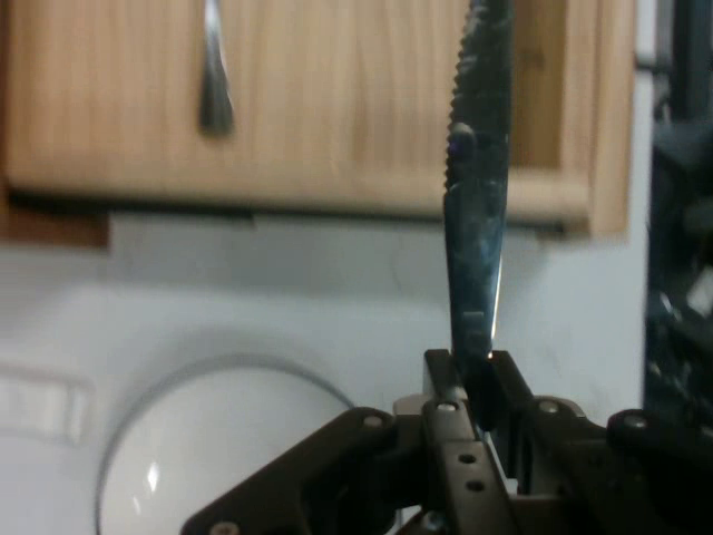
How far away does the plate at pixel (211, 445) sit from the point where this was shot? I need it in centimeters.
40.9
Camera-to-pixel (511, 241) range? I need it in centimeters.
40.5
How much farther from the camera is pixel (390, 47) than the serrated knife at pixel (476, 201)? I need it in centimeters.
24.3
Distance from the plate at pixel (211, 445) to the serrated knife at pixel (476, 201)? I need it in centimeters.
29.8
What's farther from the viewpoint: pixel (695, 147) or pixel (353, 233)?
pixel (695, 147)
